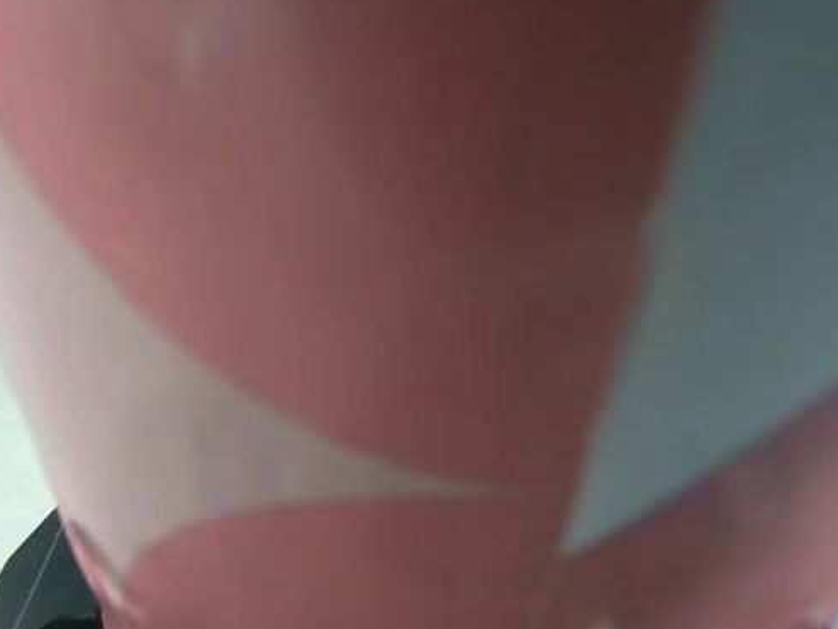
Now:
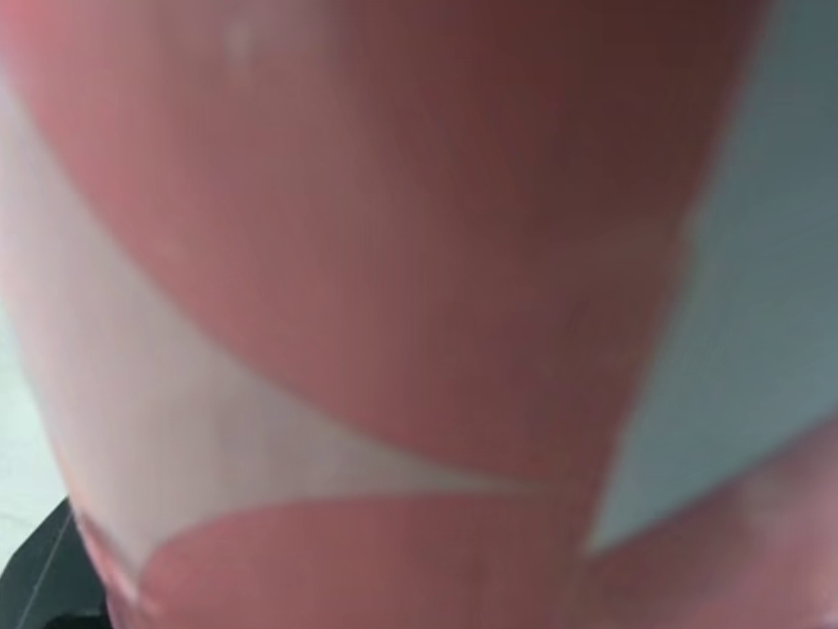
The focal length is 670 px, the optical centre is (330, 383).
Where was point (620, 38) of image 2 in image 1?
out of view
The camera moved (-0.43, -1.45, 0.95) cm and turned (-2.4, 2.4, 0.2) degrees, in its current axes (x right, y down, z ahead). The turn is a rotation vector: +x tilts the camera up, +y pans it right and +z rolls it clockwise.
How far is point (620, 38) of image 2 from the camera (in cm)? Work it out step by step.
Match in image 1: out of view, so can't triangulate
Estimated depth ≈ 4.2 cm
